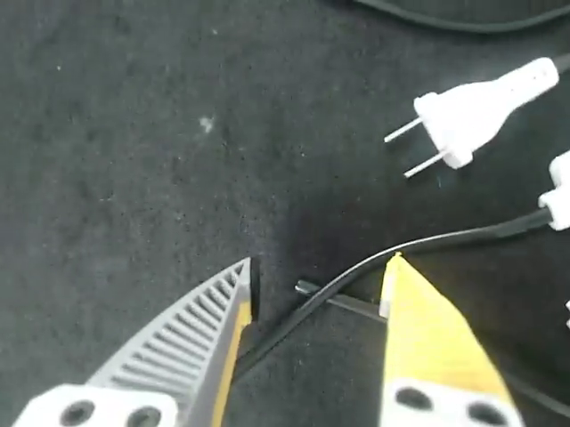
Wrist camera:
For this image, determine the depth of the surface at (74, 383).
[A] 24.9 cm
[B] 15.5 cm
-> B
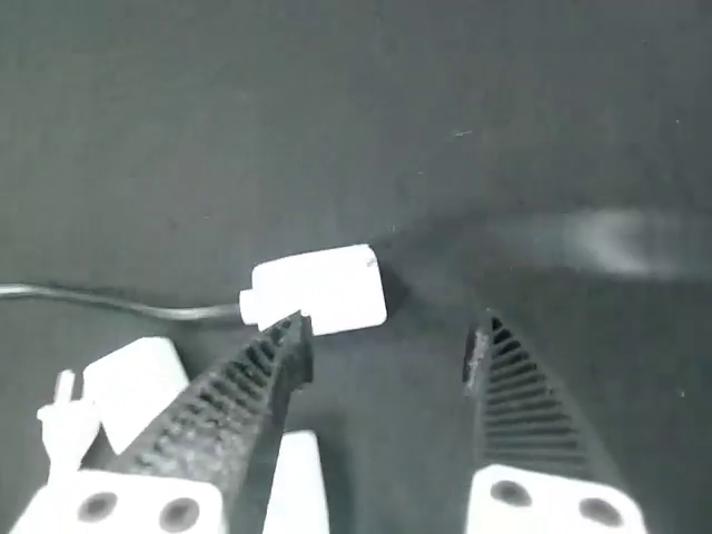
For this image, determine the depth of the surface at (521, 431).
[A] 8.9 cm
[B] 34.7 cm
[C] 17.6 cm
-> A
